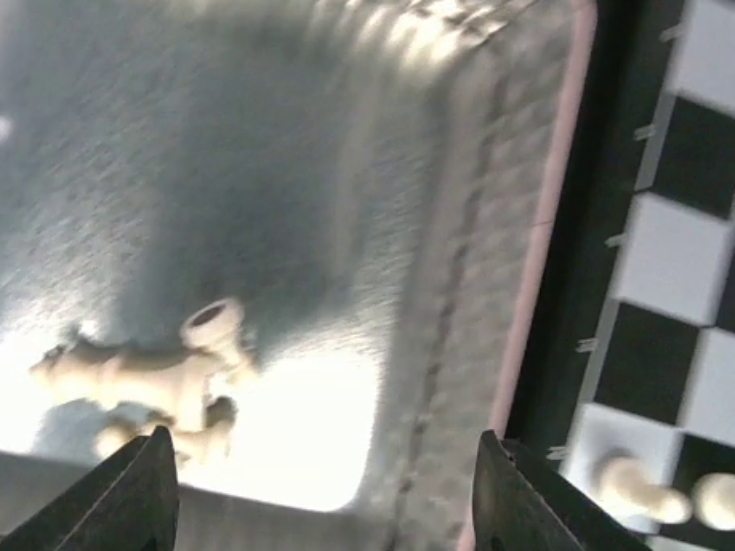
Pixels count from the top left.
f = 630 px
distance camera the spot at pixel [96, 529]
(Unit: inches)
It's 2.5 inches away.

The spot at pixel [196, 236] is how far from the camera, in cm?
The camera is 17.1 centimeters from the spot at pixel [196, 236].

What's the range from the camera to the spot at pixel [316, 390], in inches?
About 7.1 inches from the camera.

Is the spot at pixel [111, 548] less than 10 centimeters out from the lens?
yes

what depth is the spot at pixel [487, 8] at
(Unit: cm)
It's 16.9 centimeters away.

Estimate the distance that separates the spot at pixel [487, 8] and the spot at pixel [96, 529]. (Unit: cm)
They're about 15.6 centimeters apart.

